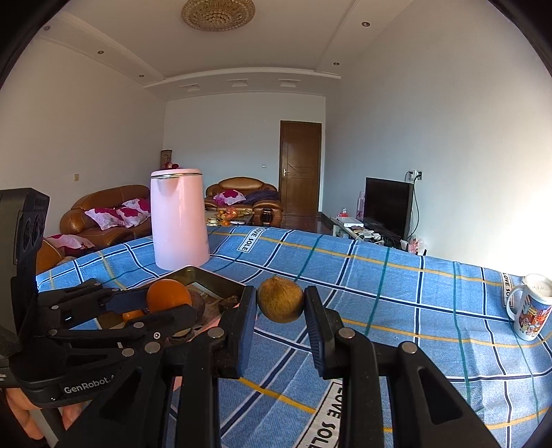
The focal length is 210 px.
> Tell me how much more distant the surface at (317,68) is than the brown kiwi at (281,300). Give it in metres. Use a full sentence.
How much farther the surface at (317,68) is than the brown kiwi at (281,300) from the camera: 2.55 metres.
> Looking at this photo, would you say the tin at (206,275) is nearer to the camera than the surface at (377,87)? Answer yes or no.
Yes.
> camera to the surface at (427,253) longer than camera to the surface at (265,206)? Answer yes or no.
No.
> For the surface at (312,80) and the surface at (417,120), whose distance to the camera is larger? Use a full sentence.
Measured from the camera, the farther of the surface at (312,80) and the surface at (417,120) is the surface at (312,80).
